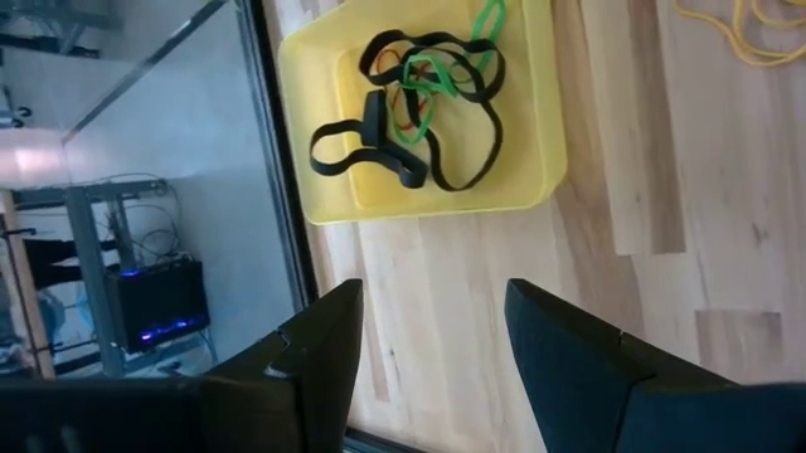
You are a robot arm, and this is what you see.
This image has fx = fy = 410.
- Would a 24 cm advance of the TCP along its approach vector fall short of the yellow bin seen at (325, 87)? Return a boolean.
- true
- In camera terms, does the TCP go up or down to point at the yellow bin?
- up
- Do I correct left or right to get aligned with the yellow bin?
- left
